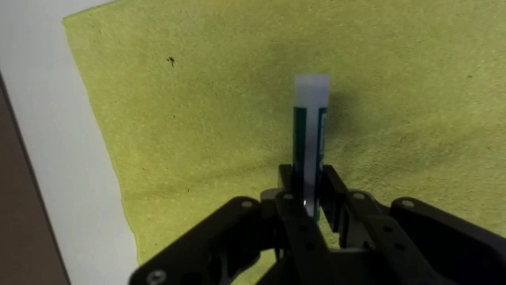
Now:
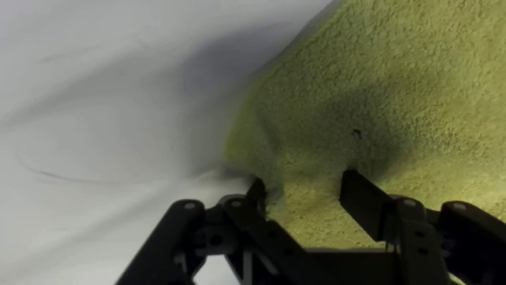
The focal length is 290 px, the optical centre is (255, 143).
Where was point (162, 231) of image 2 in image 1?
on the gripper
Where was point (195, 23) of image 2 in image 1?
out of view
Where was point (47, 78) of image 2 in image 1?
out of view
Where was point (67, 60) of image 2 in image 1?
out of view
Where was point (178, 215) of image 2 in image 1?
on the gripper
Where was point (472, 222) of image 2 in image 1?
on the gripper
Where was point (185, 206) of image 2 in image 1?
on the gripper
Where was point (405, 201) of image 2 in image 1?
on the gripper
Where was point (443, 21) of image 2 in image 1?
out of view
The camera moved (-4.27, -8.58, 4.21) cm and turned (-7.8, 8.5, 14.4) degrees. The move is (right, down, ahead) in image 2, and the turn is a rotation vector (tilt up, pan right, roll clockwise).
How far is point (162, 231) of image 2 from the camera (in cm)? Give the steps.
In image 1: it moves with the camera, so can't triangulate
Depth: about 10.2 cm
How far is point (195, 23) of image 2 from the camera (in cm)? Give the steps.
In image 1: out of view, so can't triangulate
Depth: about 13.7 cm
